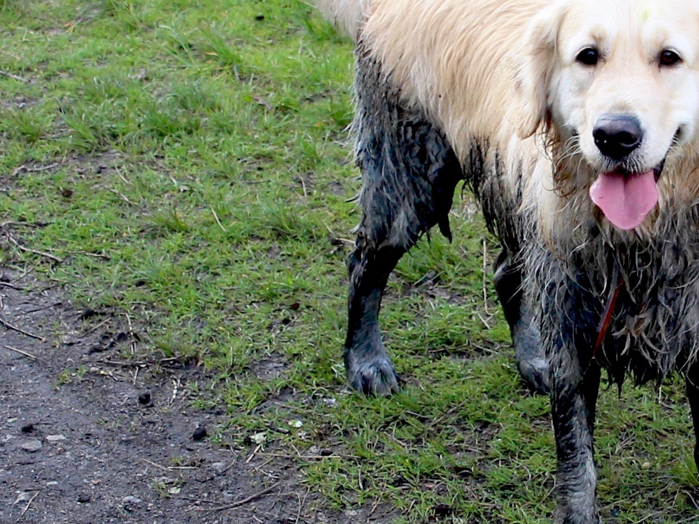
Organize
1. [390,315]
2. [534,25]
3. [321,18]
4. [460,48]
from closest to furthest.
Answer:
1. [534,25]
2. [460,48]
3. [390,315]
4. [321,18]

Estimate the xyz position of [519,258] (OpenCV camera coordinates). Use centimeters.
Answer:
(51, -1, 363)

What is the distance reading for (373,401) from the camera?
4324mm

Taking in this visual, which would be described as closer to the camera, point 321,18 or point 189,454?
point 189,454

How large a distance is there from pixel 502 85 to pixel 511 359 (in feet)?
4.28

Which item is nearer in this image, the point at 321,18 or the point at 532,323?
the point at 532,323

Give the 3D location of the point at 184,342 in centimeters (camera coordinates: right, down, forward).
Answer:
(-61, 30, 459)

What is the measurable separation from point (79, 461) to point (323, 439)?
800mm

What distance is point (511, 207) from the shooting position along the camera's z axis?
3.60 m

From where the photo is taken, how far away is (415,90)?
13.1 ft

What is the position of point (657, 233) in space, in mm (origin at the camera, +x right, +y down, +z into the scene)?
(787, -72, 3113)

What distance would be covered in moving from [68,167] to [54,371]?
1490 millimetres

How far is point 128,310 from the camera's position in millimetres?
4772

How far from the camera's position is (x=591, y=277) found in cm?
329

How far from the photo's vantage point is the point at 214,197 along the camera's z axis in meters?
5.40

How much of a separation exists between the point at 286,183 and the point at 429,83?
1.69 metres

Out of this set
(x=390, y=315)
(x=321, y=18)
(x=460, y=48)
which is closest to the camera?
(x=460, y=48)

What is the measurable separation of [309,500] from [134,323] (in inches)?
46.5

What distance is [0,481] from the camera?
156 inches

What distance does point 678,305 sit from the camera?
10.7 ft

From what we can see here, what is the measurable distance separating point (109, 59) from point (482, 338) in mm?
2883

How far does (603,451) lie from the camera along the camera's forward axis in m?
3.97

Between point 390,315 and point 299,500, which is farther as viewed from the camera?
point 390,315
